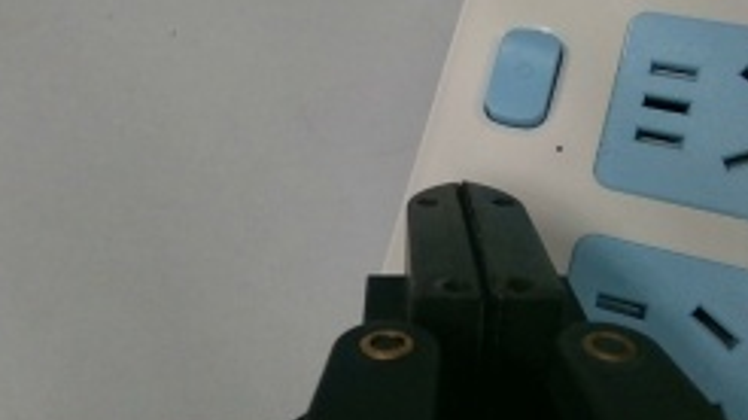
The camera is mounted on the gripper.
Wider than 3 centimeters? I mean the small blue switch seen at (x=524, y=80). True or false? False
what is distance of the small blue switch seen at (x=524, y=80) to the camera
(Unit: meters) Close to 0.119 meters.
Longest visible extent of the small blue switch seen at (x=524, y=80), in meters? 0.018 meters or so.
